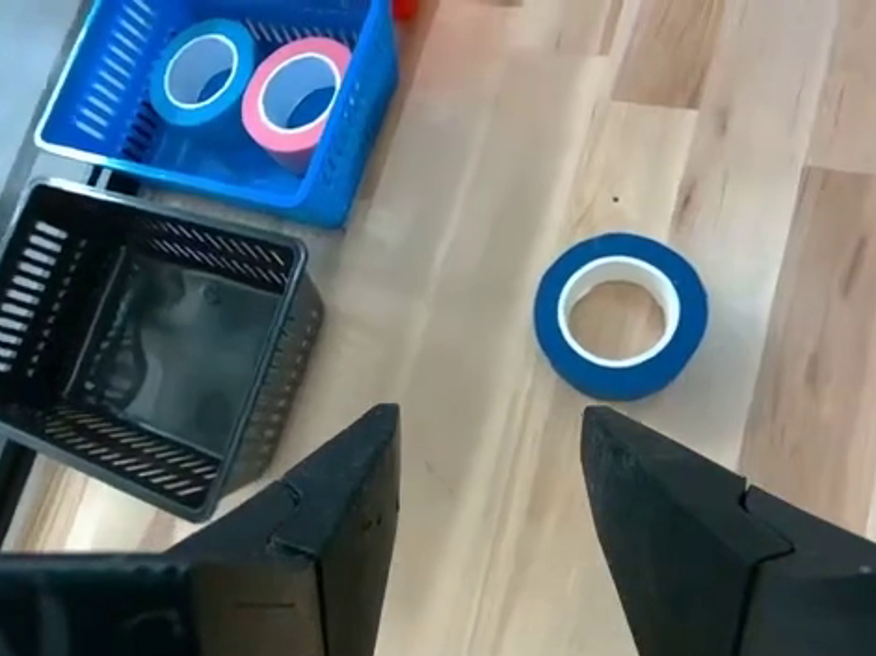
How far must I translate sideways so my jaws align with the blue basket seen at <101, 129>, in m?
left: 0.180
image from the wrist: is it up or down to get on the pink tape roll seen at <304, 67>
up
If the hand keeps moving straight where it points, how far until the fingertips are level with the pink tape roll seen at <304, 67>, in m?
0.220
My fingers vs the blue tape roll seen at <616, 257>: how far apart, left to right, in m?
right: 0.057
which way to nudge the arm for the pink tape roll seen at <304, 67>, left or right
left
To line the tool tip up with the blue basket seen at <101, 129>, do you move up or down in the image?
up
